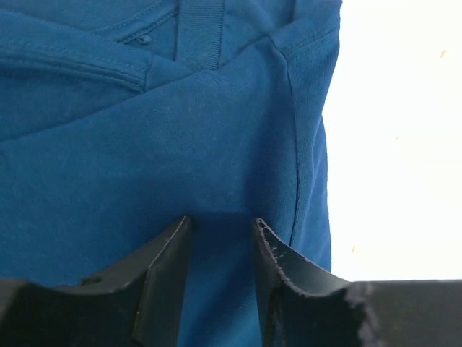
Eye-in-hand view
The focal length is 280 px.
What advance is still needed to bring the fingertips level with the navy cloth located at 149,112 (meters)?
About 0.029 m.

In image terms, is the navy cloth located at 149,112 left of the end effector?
Yes.

